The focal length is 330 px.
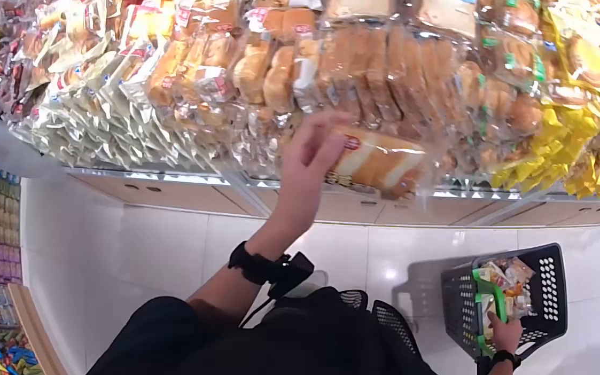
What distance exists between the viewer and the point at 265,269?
15.85 inches

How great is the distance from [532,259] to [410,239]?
0.571 meters

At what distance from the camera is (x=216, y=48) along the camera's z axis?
1.652 ft

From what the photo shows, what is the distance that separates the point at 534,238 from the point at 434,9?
1.511 m

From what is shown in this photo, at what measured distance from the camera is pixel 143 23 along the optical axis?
55.5 centimetres

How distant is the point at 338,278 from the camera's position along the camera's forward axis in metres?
1.462

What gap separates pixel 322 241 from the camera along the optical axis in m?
1.459

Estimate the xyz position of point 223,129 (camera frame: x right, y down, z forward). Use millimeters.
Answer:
(-143, -106, 593)

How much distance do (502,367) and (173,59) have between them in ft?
2.774

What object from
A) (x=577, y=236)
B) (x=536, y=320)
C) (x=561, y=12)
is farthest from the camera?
(x=577, y=236)

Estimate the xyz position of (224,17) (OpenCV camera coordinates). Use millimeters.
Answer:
(-143, -299, 522)

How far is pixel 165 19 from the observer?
549mm

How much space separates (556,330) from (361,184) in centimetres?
115.1

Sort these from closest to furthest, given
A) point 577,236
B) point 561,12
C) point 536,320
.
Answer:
1. point 561,12
2. point 536,320
3. point 577,236

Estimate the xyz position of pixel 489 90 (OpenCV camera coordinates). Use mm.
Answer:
(298, -153, 444)

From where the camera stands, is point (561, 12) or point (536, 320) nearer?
point (561, 12)

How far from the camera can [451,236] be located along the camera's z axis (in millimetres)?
1432

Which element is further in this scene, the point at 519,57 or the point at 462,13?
the point at 462,13

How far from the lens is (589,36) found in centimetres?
35.2

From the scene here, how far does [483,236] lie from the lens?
1.421m

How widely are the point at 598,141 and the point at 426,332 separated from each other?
111.2 centimetres

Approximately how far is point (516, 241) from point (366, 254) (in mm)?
805

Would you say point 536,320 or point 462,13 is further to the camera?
point 536,320
